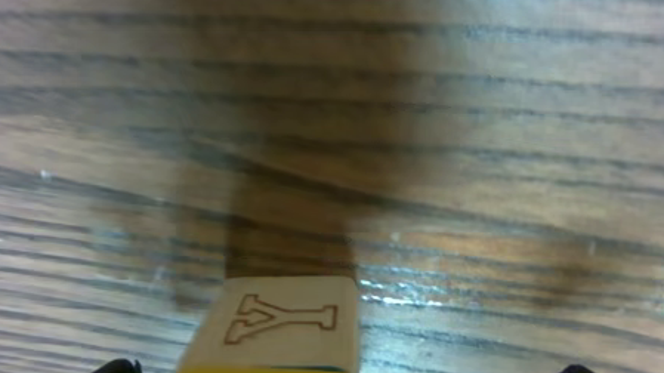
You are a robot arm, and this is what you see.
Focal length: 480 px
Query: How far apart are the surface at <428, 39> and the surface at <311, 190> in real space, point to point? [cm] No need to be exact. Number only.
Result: 4
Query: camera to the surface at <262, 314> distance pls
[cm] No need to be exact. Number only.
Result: 9
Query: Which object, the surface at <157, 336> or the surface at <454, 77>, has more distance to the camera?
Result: surface at <157, 336>
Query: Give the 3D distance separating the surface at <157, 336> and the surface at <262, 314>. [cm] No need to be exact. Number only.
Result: 4
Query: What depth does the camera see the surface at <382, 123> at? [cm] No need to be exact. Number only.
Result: 10
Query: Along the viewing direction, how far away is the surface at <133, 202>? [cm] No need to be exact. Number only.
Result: 10
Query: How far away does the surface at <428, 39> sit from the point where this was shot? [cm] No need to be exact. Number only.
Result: 9
